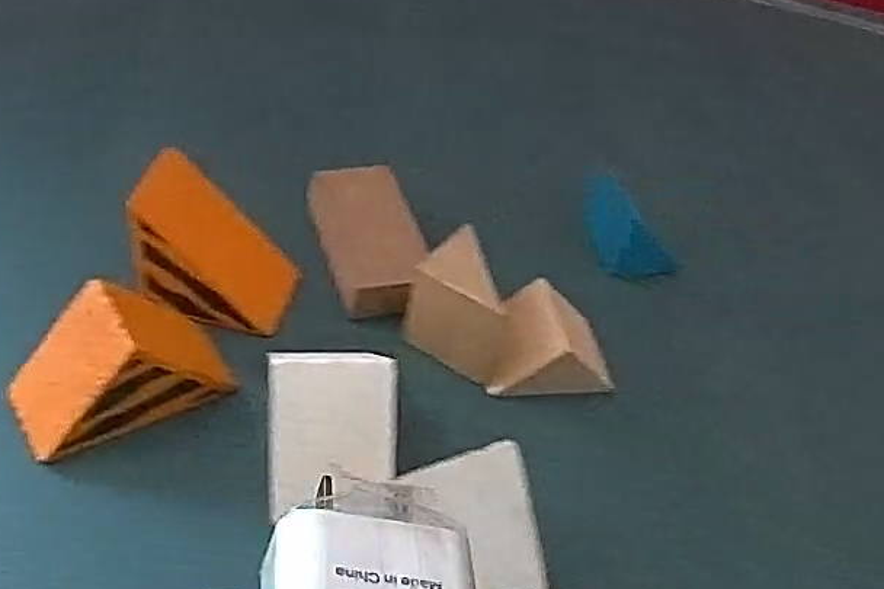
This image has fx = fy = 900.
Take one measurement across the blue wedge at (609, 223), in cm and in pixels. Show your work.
Actual span ≈ 4.0 cm
Endpoints: (584, 187), (650, 280)
Span in the image = √((650 − 584)² + (280 − 187)²) = 114 px
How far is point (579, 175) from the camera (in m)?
0.338
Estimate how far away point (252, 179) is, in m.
0.313
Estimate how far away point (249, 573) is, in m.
0.208
